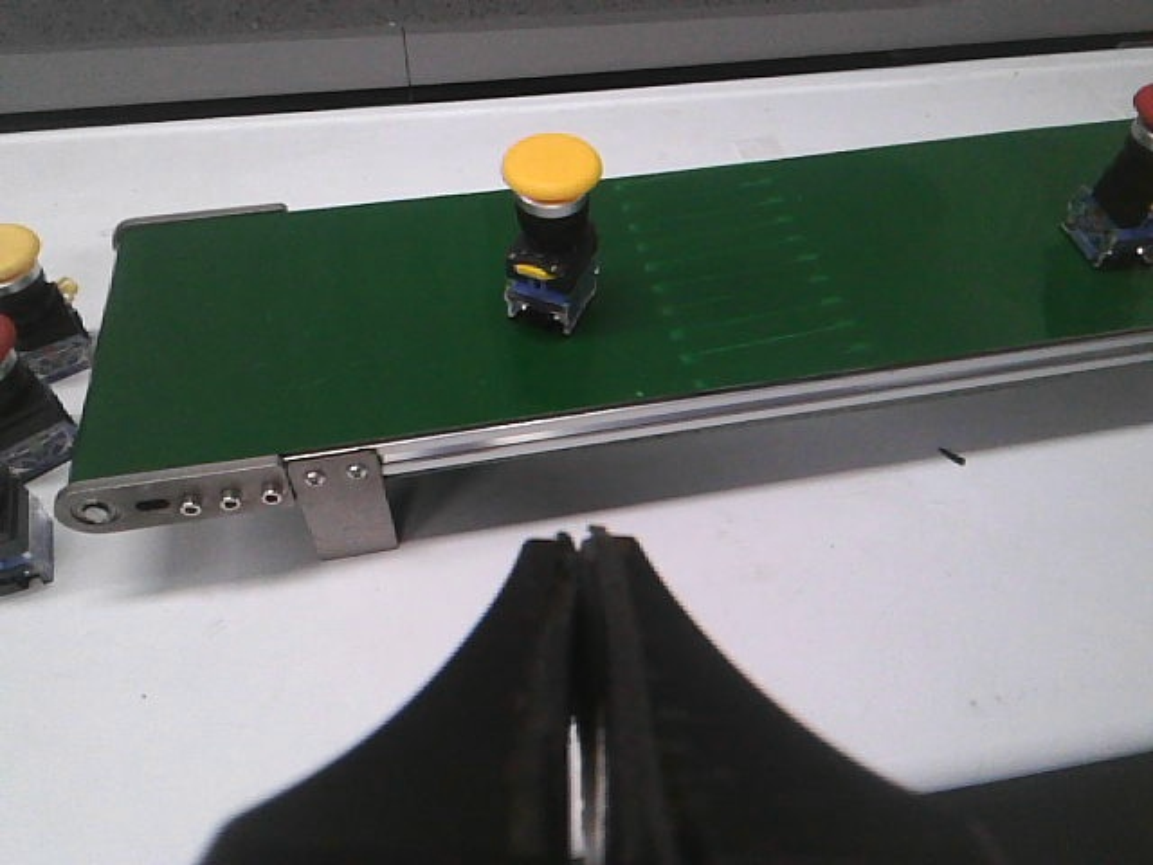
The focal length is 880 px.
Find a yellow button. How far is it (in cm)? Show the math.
Position in the image: (553, 166)
Edge pixels: (503, 168), (602, 168)
Apparent size = 602 − 503 = 99 px
Physical size ≈ 3.7 cm
Depth = focal length × physical size / apparent size = 880 × 3.7 / 99 = 32.9 cm
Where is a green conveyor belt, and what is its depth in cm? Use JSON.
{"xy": [262, 334], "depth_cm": 37.2}
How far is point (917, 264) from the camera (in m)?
0.408
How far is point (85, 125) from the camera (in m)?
0.589
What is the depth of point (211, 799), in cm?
31.6
